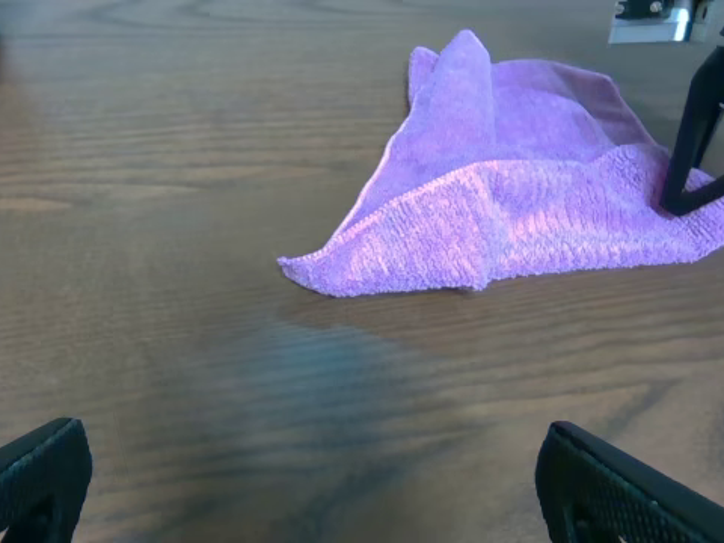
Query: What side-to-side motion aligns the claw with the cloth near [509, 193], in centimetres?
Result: 10.5 cm to the right
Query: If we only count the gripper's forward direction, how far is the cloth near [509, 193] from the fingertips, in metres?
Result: about 0.179 m
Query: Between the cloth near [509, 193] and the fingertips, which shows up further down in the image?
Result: the fingertips
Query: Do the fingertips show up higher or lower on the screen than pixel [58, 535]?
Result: higher
